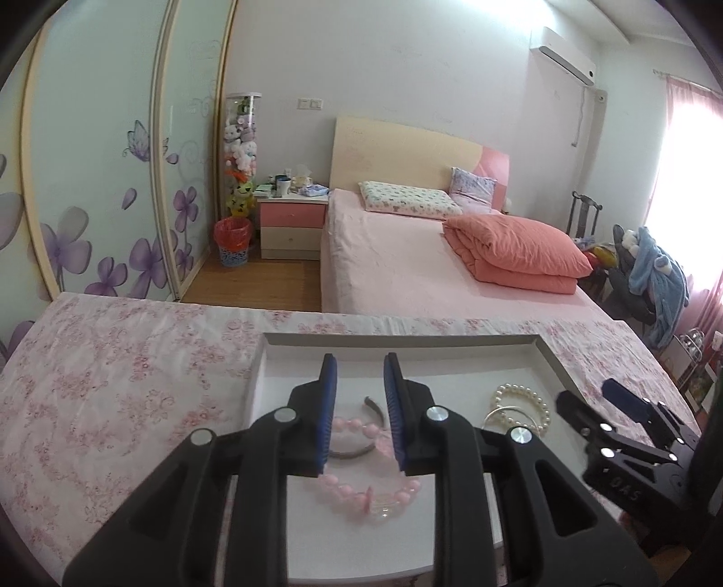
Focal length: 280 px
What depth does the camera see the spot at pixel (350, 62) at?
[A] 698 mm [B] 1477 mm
[B] 1477 mm
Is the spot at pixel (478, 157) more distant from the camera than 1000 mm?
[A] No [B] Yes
[B] Yes
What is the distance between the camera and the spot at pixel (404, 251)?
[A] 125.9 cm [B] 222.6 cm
[A] 125.9 cm
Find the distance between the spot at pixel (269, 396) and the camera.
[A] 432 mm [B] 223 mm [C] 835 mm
[B] 223 mm
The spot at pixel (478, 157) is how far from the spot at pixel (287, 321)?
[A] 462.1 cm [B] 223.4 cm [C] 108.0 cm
[B] 223.4 cm
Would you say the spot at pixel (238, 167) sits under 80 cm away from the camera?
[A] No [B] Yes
[A] No
